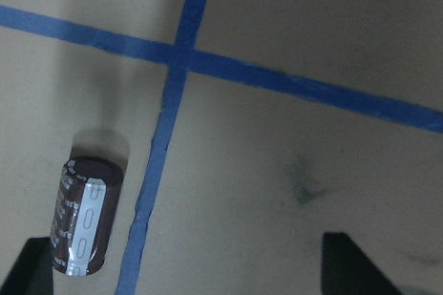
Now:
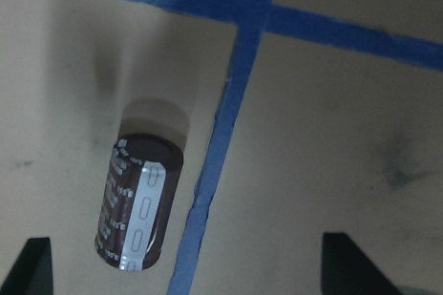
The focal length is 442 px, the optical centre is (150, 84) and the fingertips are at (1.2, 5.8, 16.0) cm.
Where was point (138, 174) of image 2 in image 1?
[83, 188]
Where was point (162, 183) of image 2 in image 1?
[103, 197]
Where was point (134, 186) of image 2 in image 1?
[78, 199]
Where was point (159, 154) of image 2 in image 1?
[102, 172]
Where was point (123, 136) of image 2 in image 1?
[73, 158]
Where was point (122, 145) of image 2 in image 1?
[71, 165]
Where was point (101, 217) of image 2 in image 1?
[52, 228]
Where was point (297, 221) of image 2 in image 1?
[222, 234]
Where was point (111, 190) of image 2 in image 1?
[60, 204]
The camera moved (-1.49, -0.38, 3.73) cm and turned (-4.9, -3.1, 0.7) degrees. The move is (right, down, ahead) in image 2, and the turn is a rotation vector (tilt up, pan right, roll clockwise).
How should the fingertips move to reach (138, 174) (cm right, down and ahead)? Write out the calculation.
In image 1: (83, 188)
Lens distortion: small
Corrected for the turn = (83, 188) rotated by (4.9, 3.1, -0.7) degrees = (109, 149)
Shift in x = 109 - 138 = -29 px
Pixels from centre = 109 - 150 = -41 px
Depth = (focal length * move right - pixels from centre * move ahead) / shift = (442 * (-1.49) - (-41) * 3.73) / (-29) = (-658.58 - (-152.93)) / (-29) = -505.65 / (-29) = 17.4 cm
Right of the camera = (x - centre x) * depth / focal length = (138 - 150) * 17.4 / 442 = -0.5 cm
Down from the camera = (y - centre y) * depth / focal length = (174 - 84) * 17.4 / 442 = 3.5 cm
Offset = (right, down, depth) - fingertips = (-0.5, 3.5, 17.4) - (1.2, 5.8, 16.0) = (-1.7, -2.3, 1.4) cm
Would closing now pinch that exact spot? no
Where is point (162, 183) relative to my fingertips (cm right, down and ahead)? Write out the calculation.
In image 1: (103, 197)
Lens distortion: small
Corrected for the turn = (103, 197) rotated by (4.9, 3.1, -0.7) degrees = (129, 158)
Shift in x = 129 - 162 = -33 px
Pixels from centre = 129 - 150 = -21 px
Depth = (focal length * move right - pixels from centre * move ahead) / shift = (442 * (-1.49) - (-21) * 3.73) / (-33) = (-658.58 - (-78.33)) / (-33) = -580.25 / (-33) = 17.6 cm
Right of the camera = (x - centre x) * depth / focal length = (162 - 150) * 17.6 / 442 = 0.5 cm
Down from the camera = (y - centre y) * depth / focal length = (183 - 84) * 17.6 / 442 = 3.9 cm
Offset = (right, down, depth) - fingertips = (0.5, 3.9, 17.6) - (1.2, 5.8, 16.0) = (-0.7, -1.9, 1.6) cm
Would closing now pinch that exact spot? no
